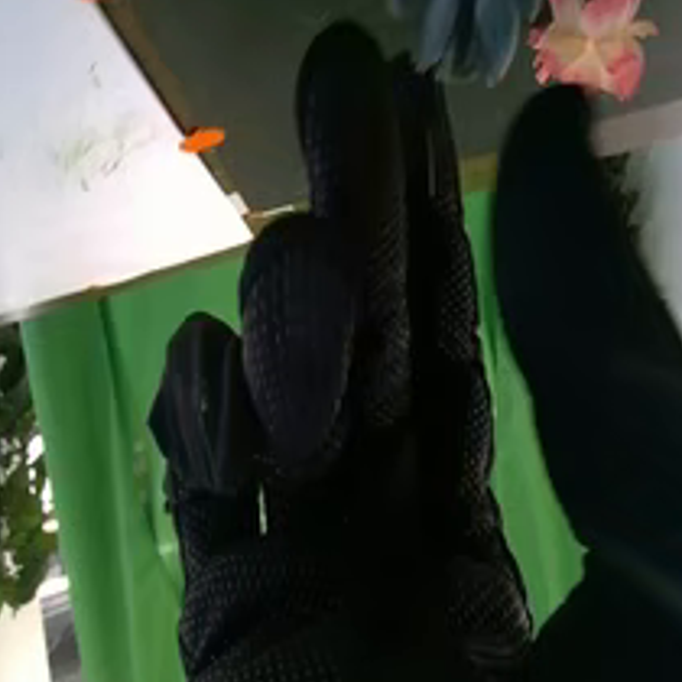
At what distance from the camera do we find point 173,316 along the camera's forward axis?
1.223m

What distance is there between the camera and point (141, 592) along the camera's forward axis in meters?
1.251

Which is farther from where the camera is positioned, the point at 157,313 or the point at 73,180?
the point at 157,313

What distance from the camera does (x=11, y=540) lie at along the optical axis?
223.1 cm

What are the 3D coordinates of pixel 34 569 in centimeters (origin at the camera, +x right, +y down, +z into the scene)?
(-192.0, 80.6, 228.9)

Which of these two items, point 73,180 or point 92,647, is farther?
point 92,647

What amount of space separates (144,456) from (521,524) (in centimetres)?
129.7

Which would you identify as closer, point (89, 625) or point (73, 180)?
point (73, 180)

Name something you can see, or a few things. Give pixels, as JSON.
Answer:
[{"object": "pink flower", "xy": [595, 40]}]

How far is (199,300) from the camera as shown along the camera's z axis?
1.214 meters

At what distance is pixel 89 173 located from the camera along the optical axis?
0.173 meters

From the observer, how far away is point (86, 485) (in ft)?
3.870

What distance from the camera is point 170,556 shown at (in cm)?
126.2

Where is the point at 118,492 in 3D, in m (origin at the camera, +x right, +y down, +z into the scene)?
(-0.756, 0.289, 1.243)

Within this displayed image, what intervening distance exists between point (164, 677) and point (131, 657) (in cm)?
12.1

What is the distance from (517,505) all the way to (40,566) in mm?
2765

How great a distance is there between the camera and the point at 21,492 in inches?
89.02

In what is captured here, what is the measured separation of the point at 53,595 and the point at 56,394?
2419 millimetres
